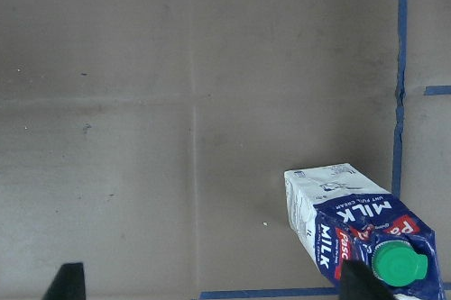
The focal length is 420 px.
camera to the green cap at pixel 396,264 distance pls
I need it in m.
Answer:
Approx. 0.295 meters
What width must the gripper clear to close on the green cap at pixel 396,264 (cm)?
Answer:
Approx. 3.8 centimeters
